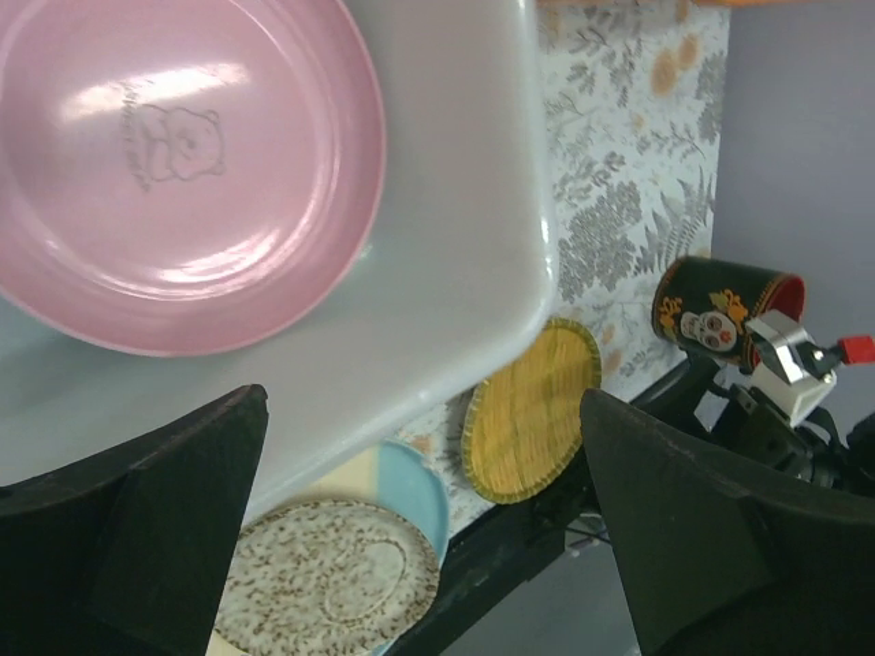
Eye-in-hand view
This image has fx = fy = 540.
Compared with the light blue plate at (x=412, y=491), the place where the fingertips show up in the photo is higher.
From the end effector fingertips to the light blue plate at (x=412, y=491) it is 245 mm.
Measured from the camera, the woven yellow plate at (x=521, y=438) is 500 mm away.
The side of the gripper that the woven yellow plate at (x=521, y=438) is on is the right.
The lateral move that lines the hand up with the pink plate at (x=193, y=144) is 111 mm left.
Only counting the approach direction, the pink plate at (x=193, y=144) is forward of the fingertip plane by 149 mm.
